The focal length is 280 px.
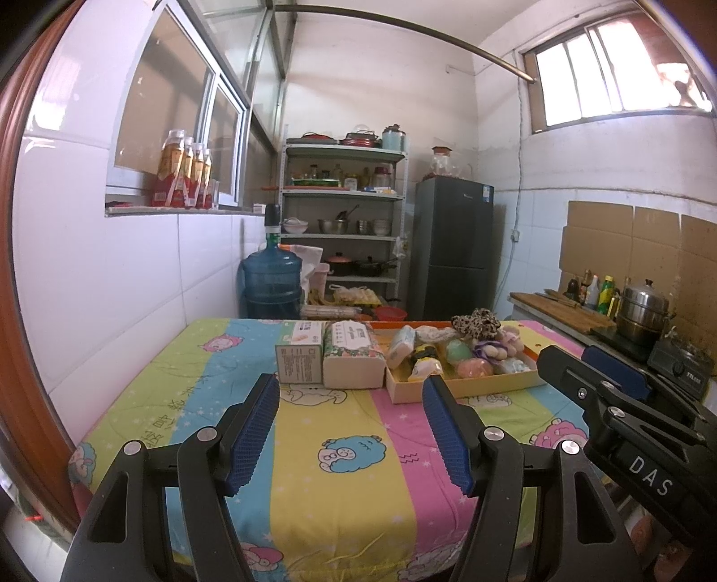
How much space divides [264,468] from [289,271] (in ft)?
3.29

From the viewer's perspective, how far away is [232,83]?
809mm

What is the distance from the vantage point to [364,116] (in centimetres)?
217.5

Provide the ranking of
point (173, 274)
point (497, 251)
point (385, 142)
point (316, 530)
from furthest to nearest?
point (497, 251)
point (385, 142)
point (173, 274)
point (316, 530)

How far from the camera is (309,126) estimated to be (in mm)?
2146

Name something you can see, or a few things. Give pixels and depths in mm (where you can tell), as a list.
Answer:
- soft tissue pack (352,359): 372 mm
- water jug (271,286)
- steel pot (645,313)
- fridge (452,247): 2104 mm
- orange tray (465,390): 365 mm
- striped cartoon cloth (341,451): 272 mm

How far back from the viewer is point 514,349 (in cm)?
43.1

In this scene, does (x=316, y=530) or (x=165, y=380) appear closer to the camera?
(x=316, y=530)

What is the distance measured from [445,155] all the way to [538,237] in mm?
1124

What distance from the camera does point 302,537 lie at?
0.17 metres

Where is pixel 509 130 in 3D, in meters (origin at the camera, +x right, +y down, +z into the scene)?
(1.420, -1.601, 1.836)

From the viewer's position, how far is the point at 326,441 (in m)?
0.29

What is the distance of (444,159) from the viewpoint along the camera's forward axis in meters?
2.18

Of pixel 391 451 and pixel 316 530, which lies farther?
pixel 391 451

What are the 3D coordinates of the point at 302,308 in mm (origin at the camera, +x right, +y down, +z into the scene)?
(-238, 12, 1275)

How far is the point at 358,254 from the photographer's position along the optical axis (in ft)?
8.23

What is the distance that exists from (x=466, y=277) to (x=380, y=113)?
1.76 m
